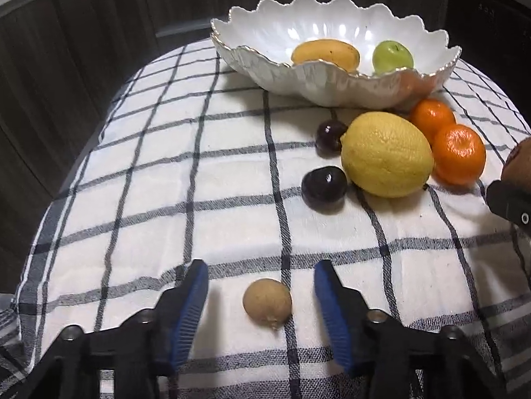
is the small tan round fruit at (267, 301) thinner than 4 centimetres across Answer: yes
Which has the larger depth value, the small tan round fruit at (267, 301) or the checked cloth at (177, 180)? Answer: checked cloth
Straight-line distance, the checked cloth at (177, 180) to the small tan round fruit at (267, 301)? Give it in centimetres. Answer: 11.9
